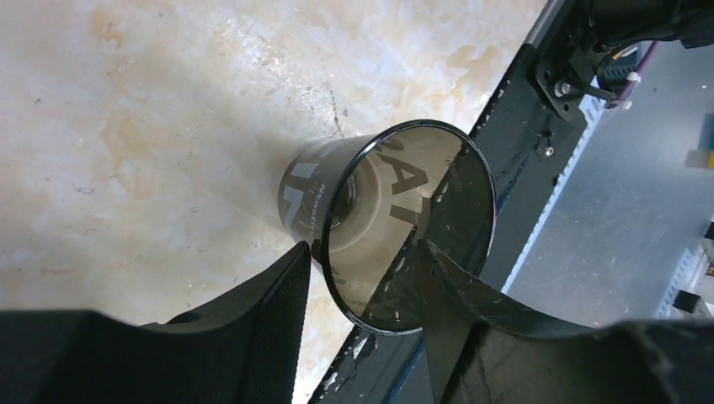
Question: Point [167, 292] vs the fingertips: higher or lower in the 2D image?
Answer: lower

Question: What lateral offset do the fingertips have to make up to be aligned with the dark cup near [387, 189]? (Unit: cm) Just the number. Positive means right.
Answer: +1.4

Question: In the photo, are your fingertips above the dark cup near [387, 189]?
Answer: no

